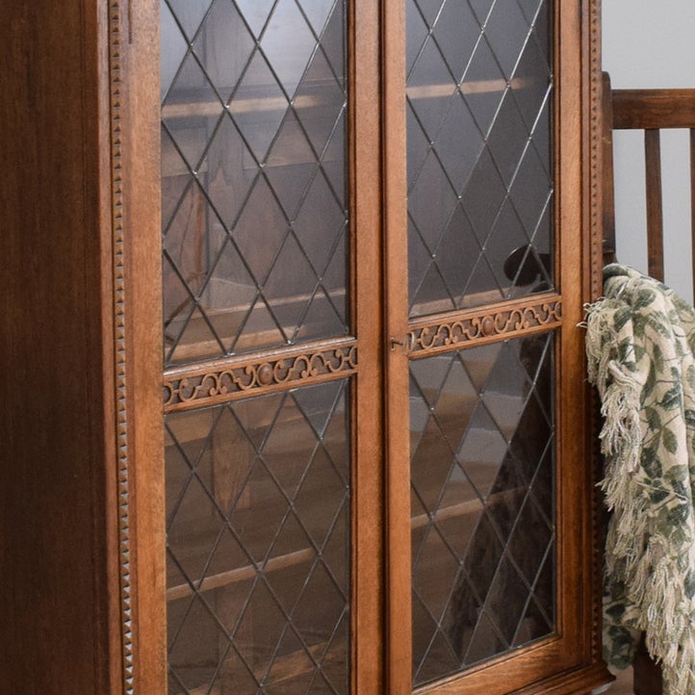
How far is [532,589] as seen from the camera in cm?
260

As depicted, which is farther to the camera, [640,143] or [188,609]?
[640,143]

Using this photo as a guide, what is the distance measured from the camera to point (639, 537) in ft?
8.58

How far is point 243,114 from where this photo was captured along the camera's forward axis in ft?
6.84

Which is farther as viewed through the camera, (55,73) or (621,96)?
(621,96)

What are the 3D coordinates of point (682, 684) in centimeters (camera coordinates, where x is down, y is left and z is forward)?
(51, -50, 259)

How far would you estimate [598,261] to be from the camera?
2.62 meters

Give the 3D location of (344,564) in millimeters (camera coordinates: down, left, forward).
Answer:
(289, 4, 2303)

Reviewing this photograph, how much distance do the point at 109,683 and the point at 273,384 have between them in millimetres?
418

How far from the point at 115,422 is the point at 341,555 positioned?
1.42 ft

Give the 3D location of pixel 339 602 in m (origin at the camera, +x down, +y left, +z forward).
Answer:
(0.34, 0.01, 2.30)

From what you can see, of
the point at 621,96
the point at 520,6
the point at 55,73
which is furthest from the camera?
the point at 621,96

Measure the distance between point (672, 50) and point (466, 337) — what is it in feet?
3.74

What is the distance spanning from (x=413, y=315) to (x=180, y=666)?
0.57 m

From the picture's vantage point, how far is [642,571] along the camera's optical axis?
261 centimetres

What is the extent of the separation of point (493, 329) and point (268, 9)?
609 millimetres

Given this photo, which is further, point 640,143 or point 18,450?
point 640,143

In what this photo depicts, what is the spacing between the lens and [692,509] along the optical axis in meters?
2.60

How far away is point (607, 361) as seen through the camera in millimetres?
2569

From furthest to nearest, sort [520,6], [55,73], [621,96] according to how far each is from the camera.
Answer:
[621,96] > [520,6] > [55,73]

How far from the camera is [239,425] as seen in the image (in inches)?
84.6

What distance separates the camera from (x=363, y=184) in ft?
7.34

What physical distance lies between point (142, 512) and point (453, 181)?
660 mm
